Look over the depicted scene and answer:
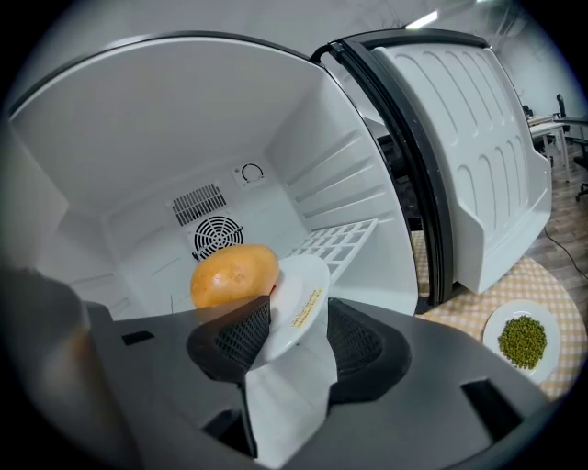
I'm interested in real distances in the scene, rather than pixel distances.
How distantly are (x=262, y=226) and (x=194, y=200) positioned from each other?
0.433 feet

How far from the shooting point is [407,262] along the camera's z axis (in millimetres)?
190

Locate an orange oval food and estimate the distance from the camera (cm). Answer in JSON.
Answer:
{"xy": [234, 274], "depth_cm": 9.7}

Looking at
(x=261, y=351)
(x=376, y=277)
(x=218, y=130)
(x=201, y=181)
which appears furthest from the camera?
(x=376, y=277)

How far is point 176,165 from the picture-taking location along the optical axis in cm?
16.1

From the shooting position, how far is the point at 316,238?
26.5 centimetres

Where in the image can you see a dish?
(524,342)

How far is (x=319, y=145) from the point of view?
0.655ft

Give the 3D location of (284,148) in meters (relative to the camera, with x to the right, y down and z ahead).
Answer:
(-0.021, -0.162, 0.247)

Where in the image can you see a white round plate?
(308, 276)

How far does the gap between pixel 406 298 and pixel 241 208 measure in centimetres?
35.7

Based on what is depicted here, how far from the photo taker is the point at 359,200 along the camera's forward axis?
0.665ft

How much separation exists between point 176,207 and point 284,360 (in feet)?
1.111

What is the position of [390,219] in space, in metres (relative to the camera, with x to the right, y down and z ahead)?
(0.142, -0.017, 0.182)

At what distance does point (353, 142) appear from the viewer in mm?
165

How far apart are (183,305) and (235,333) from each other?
0.197 metres

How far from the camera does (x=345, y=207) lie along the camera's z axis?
0.742 ft

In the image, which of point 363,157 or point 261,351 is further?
point 363,157

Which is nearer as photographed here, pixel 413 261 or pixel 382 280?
pixel 413 261

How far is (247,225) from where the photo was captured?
251 mm
